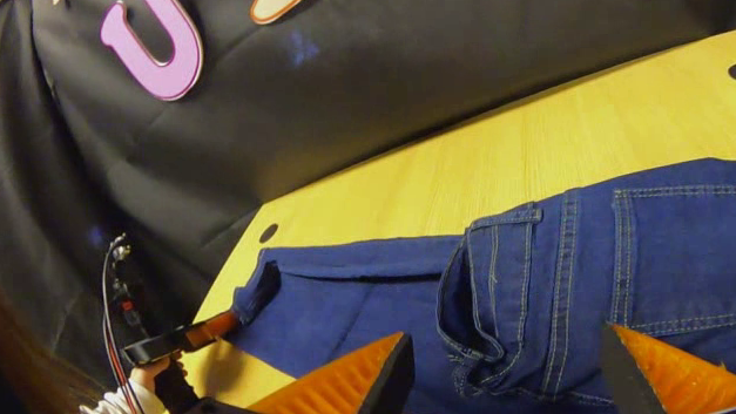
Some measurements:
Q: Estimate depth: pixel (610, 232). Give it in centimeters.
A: 20.4
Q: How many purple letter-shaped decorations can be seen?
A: There is one purple letter-shaped decoration.
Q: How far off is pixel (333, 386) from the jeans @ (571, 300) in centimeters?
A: 16.0
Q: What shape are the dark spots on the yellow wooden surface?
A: Round or oval
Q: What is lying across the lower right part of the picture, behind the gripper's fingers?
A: A pair of blue jeans
